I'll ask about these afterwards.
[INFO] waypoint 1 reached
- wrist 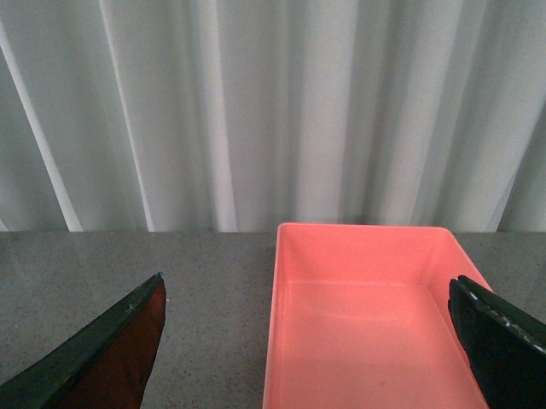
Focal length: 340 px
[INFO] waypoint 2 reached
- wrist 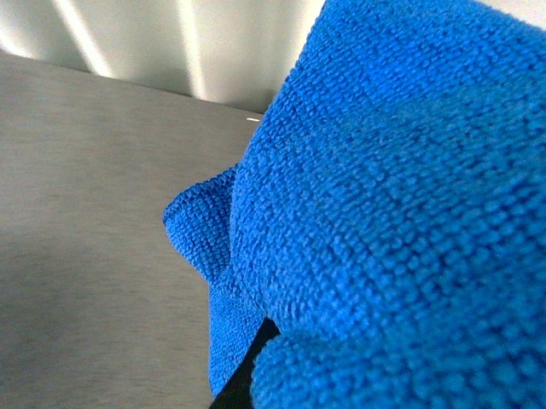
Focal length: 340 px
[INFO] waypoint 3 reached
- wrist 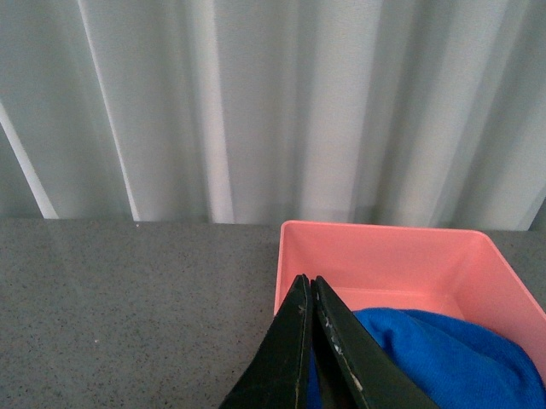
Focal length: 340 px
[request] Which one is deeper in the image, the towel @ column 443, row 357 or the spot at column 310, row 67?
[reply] spot at column 310, row 67
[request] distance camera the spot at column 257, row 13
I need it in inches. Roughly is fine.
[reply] 16
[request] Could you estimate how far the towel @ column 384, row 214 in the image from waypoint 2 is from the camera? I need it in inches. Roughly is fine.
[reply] 2
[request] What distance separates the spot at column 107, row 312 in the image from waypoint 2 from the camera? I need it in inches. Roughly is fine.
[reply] 15
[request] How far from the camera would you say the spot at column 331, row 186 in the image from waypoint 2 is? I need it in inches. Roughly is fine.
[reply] 3
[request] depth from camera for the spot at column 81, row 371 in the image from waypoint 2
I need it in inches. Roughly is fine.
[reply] 14
